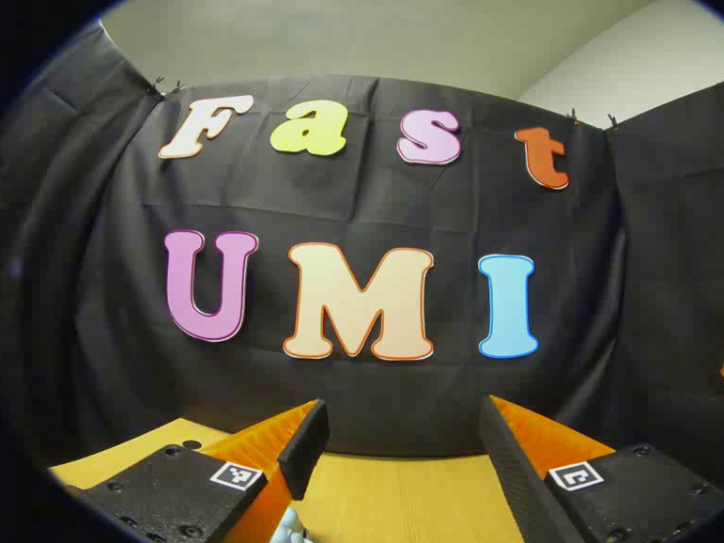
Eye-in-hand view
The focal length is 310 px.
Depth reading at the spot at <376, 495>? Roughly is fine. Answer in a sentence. Relative to the camera, the spot at <376, 495> sits at a depth of 19 in.
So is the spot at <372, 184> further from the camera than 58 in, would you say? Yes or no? no
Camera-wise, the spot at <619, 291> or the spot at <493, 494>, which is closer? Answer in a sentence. When the spot at <619, 291> and the spot at <493, 494> are compared by distance to the camera, the closer is the spot at <493, 494>.
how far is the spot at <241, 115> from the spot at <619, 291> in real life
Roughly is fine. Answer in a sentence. The direct distance between the spot at <619, 291> and the spot at <241, 115> works out to 49 in.
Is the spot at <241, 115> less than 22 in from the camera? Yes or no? no
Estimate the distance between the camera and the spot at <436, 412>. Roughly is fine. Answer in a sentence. The spot at <436, 412> lies at roughly 25 in from the camera.
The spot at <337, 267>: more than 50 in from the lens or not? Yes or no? no
